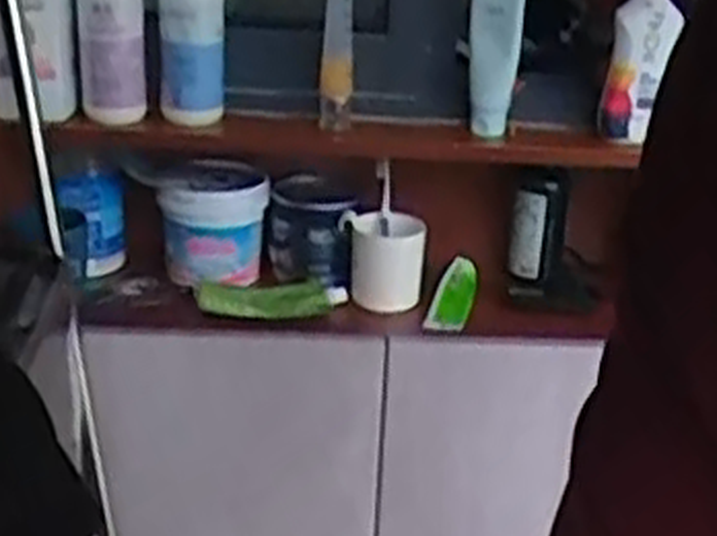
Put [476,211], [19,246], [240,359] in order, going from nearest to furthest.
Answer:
[19,246] < [240,359] < [476,211]

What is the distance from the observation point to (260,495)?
1.30 metres

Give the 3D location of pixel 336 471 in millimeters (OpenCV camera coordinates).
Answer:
(-25, 231, 1322)

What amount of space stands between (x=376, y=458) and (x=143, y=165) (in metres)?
0.42

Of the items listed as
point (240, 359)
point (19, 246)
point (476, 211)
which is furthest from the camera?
point (476, 211)

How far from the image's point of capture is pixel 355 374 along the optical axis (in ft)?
4.20

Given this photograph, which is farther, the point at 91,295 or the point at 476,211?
the point at 476,211

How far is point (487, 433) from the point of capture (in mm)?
1327

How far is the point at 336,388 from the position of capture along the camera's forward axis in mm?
1280

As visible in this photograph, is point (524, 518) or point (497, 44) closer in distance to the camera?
point (497, 44)

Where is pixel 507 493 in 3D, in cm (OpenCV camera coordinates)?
(17.6, 26.6, 135.8)

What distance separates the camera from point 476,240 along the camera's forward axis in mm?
1401

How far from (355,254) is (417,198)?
0.327ft

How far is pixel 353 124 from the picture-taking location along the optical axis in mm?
1256

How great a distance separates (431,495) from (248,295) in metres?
0.31

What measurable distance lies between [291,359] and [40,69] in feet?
1.28

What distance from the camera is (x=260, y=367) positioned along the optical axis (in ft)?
4.11

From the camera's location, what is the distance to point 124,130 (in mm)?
1205

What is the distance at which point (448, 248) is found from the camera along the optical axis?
1391 millimetres

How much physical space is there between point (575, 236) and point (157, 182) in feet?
1.67

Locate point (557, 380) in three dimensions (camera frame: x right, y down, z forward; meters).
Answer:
(0.228, 0.129, 1.323)

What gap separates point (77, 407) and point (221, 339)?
0.16m

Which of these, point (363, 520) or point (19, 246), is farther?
point (363, 520)
